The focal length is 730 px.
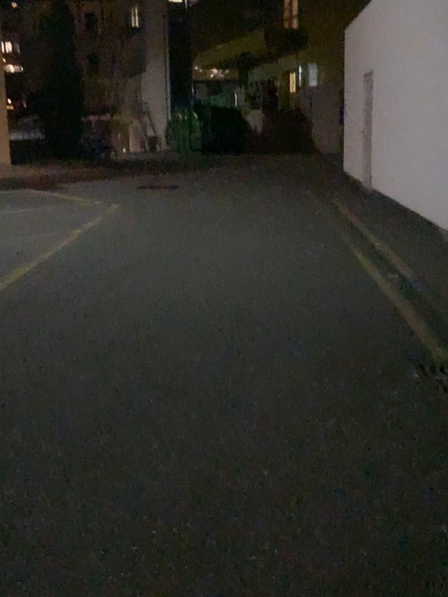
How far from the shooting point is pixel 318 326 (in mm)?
4769

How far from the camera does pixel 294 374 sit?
4082 millimetres

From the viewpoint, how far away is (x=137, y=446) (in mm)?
3243

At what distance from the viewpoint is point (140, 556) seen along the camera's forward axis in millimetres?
2462

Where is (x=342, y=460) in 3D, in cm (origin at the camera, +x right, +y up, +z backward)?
(50, -68, -315)

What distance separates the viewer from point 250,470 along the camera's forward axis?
3.05 meters

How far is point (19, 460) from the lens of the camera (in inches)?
122

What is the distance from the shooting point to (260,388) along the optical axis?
3911 mm

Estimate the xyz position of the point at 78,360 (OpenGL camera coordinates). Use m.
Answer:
(-0.84, -0.36, -4.22)

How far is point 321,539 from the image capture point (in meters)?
2.59

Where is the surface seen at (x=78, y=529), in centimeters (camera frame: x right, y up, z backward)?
(-51, -80, -261)

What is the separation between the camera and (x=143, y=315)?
489 centimetres
